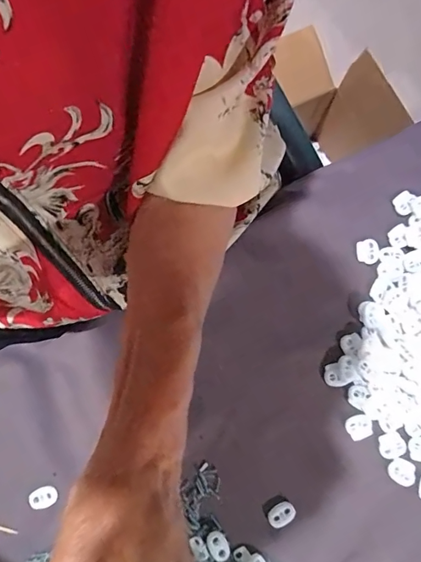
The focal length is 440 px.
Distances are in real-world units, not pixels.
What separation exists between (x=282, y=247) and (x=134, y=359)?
0.22 metres

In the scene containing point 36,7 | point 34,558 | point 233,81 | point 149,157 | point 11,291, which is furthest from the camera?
point 34,558

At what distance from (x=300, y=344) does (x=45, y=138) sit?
26.3 cm

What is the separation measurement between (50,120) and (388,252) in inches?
11.67

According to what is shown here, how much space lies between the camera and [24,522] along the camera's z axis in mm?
355

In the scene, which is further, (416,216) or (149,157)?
(416,216)

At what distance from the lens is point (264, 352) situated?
38.9 cm

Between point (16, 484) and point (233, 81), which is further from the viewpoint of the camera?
point (16, 484)

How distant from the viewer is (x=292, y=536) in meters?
0.35

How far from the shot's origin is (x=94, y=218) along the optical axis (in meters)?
0.32

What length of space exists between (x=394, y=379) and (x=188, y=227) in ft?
0.75

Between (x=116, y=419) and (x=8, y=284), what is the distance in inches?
5.62

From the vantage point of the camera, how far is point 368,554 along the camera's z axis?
1.145 feet

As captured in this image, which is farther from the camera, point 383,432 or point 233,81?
point 383,432

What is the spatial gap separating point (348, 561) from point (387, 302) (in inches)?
8.33

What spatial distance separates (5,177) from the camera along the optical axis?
0.24 meters

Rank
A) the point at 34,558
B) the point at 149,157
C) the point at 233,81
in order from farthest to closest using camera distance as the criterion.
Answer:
the point at 34,558
the point at 149,157
the point at 233,81

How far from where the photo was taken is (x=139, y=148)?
0.793 ft

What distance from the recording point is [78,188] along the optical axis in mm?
289

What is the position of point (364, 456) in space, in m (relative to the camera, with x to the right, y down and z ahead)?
(0.128, 0.145, 0.360)

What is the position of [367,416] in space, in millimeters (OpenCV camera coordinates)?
(131, 113, 363)

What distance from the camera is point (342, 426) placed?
36.6 centimetres

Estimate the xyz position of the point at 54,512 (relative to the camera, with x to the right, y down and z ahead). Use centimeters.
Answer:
(-12.7, 18.9, 35.5)
